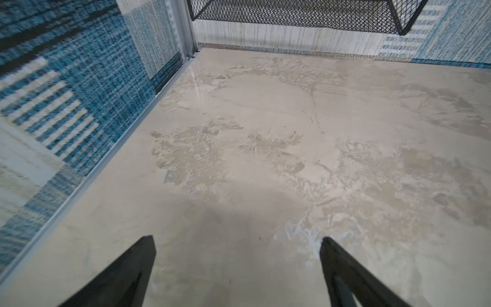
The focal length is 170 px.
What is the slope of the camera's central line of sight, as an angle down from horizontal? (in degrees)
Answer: 53
